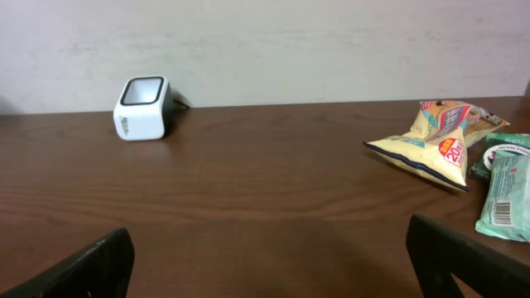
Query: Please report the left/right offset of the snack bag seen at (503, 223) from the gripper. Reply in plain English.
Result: The horizontal offset in the image from the tool tip to the snack bag seen at (503, 223) is 248 millimeters to the right.
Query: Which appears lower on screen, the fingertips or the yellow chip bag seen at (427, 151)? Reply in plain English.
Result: The fingertips are lower in the 2D image.
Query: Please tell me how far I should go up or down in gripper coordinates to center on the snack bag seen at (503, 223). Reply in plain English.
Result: For the arm to point straight at the snack bag seen at (503, 223), its up/down shift in the end effector's frame is 114 millimeters down.
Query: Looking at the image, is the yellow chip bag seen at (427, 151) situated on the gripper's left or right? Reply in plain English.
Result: The side of the gripper that the yellow chip bag seen at (427, 151) is on is the right.
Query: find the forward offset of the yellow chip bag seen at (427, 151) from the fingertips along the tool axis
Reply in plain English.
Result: Along the gripper's pointing direction, the yellow chip bag seen at (427, 151) lies ahead of the fingertips by 236 millimeters.
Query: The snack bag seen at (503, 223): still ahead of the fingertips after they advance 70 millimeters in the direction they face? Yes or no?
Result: Yes
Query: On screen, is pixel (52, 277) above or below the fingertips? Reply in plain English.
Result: In the frame, pixel (52, 277) is below the fingertips.
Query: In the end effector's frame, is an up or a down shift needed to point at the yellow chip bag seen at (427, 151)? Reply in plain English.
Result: To aim directly at the yellow chip bag seen at (427, 151), the end effector must shift, in its own frame, down.
